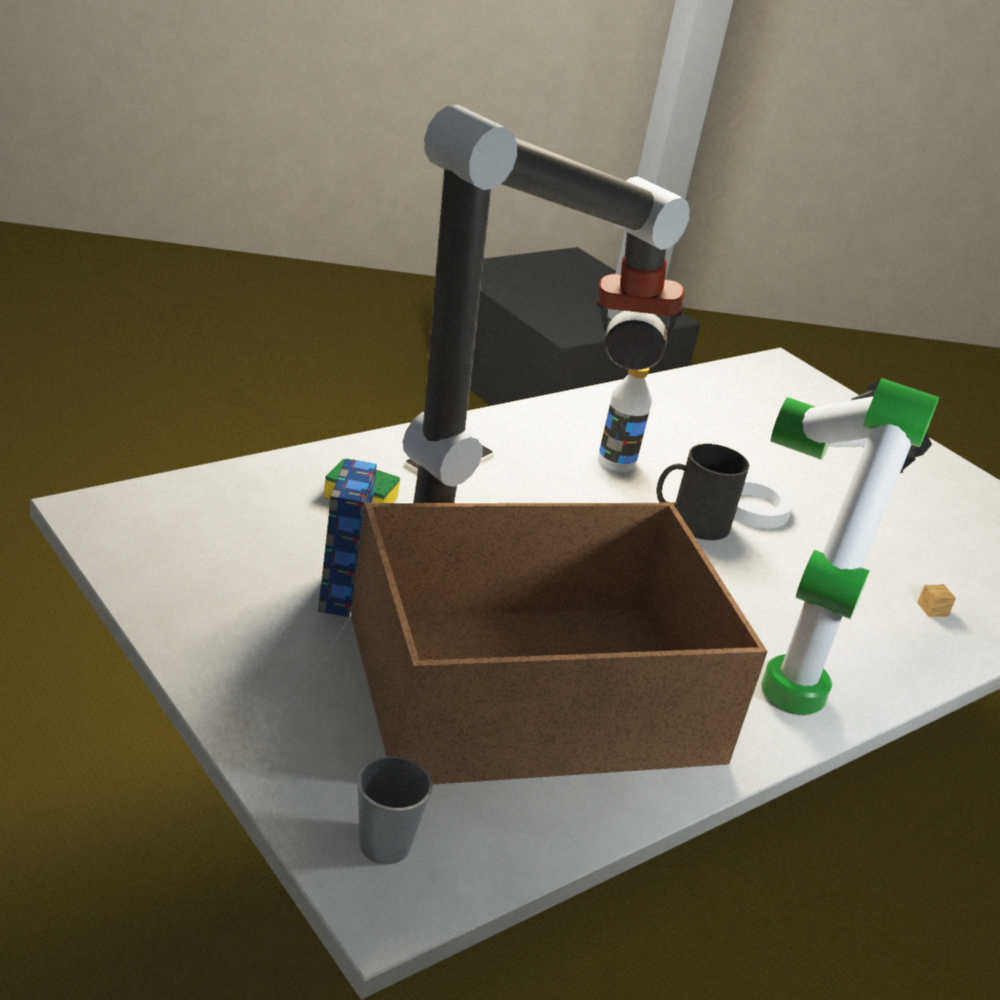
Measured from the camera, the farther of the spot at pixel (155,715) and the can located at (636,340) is the spot at pixel (155,715).
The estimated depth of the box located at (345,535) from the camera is 159 cm.
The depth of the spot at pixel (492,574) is 167 cm.
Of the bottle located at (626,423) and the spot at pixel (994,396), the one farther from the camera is the spot at pixel (994,396).
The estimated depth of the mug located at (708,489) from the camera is 190 cm.
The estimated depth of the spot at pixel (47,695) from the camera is 247 cm.
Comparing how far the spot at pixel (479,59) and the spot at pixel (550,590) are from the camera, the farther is the spot at pixel (479,59).
